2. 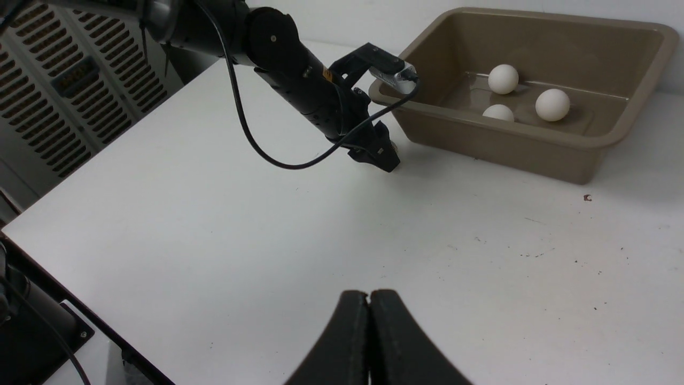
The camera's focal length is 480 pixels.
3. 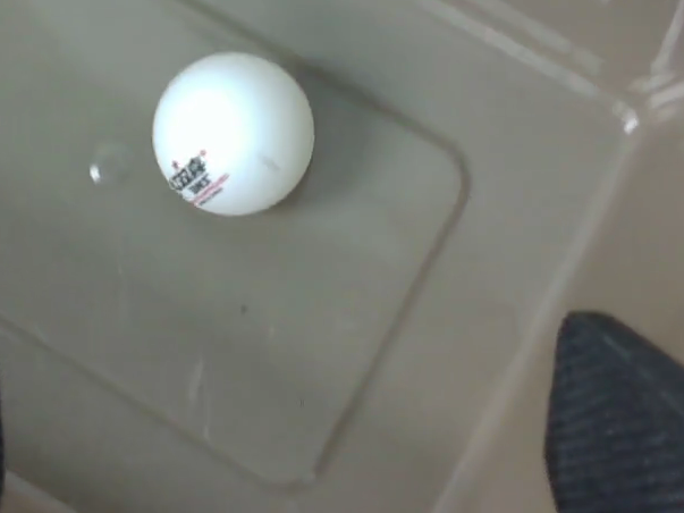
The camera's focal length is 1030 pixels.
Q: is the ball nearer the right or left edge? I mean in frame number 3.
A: left
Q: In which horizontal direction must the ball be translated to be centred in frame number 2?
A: left
